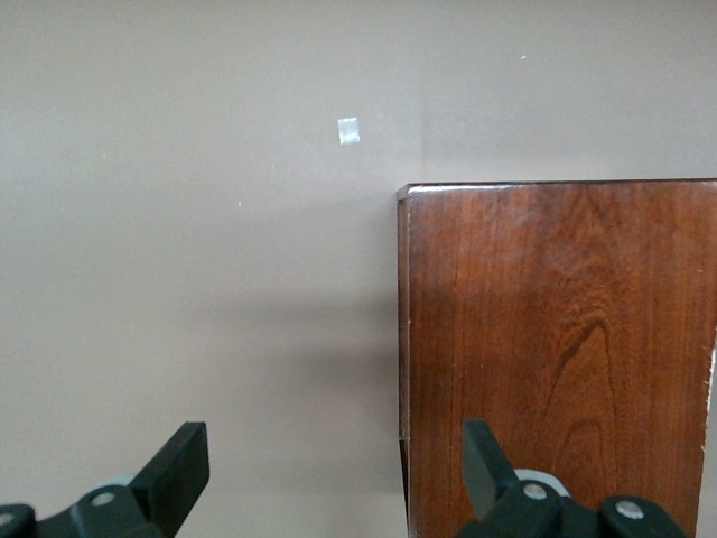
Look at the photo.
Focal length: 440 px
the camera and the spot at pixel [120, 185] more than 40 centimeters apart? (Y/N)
Y
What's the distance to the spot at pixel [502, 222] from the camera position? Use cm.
35.0
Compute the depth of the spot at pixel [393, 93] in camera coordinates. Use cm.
53.2
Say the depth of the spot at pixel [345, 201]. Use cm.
55.4
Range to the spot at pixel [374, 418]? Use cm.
60.1
